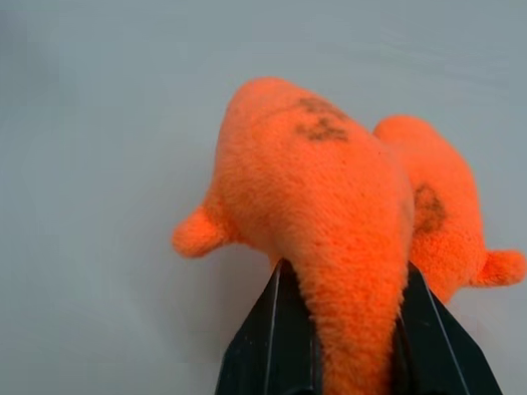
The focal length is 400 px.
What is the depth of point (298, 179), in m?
0.08
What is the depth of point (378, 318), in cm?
6.4
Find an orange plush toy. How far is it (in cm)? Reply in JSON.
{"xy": [453, 259], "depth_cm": 11.1}
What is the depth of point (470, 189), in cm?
12.7
